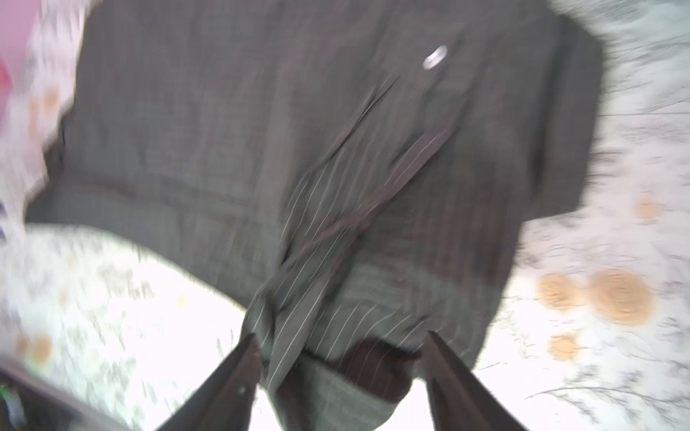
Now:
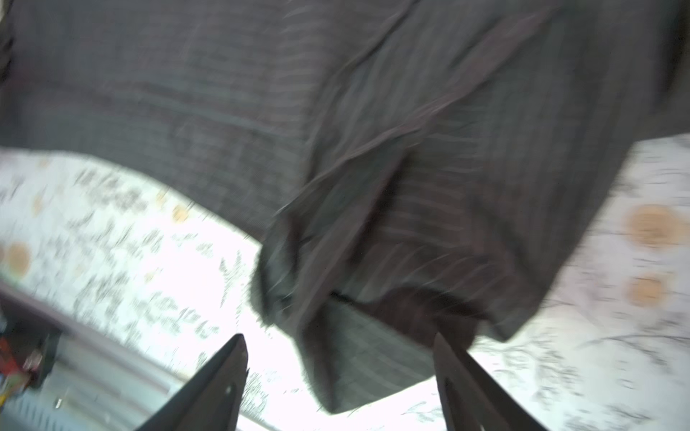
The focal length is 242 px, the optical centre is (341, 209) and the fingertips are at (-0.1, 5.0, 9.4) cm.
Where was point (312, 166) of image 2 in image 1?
[288, 245]
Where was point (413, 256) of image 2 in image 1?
[370, 314]
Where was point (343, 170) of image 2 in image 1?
[311, 248]
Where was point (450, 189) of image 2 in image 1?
[395, 258]
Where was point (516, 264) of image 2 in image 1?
[451, 320]
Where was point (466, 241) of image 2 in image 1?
[410, 301]
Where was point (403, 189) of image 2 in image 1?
[359, 260]
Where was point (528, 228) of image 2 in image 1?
[458, 289]
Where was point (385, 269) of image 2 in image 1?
[348, 328]
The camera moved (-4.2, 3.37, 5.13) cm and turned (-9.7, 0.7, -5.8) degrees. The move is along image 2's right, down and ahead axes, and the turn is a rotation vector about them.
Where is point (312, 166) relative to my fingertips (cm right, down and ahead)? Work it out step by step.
Match in image 1: (288, 245)
Lens distortion: small, but non-square pixels can throw off triangulation
Estimated depth ≈ 20.1 cm
Right of the camera ≈ -2.4 cm
Down from the camera ≈ -3.4 cm
Offset = (right, down, depth) - fingertips = (-2.4, -3.4, 20.1) - (-0.1, 5.0, 9.4) = (-2.3, -8.4, 10.7) cm
Would the fingertips close on that exact spot? no
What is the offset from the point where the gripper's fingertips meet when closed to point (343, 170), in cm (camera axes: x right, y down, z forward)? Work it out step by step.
Match in image 1: (311, 248)
Lens distortion: small, but non-square pixels can throw off triangulation
Estimated depth ≈ 17.8 cm
Right of the camera ≈ 0.1 cm
Down from the camera ≈ -2.7 cm
Offset = (right, down, depth) - fingertips = (0.1, -2.7, 17.8) - (-0.1, 5.0, 9.4) = (0.2, -7.7, 8.4) cm
Would the fingertips close on that exact spot? no
